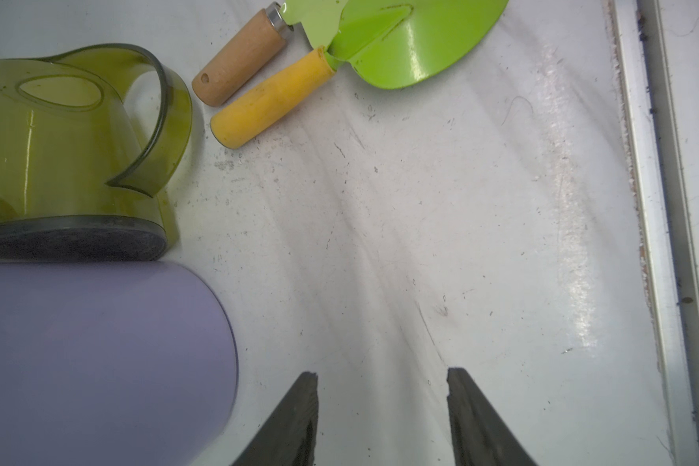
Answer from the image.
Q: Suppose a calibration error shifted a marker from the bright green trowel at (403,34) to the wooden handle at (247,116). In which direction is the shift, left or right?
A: left
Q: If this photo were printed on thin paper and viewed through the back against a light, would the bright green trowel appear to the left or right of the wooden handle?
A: left
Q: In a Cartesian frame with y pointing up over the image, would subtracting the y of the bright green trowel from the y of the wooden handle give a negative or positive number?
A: negative
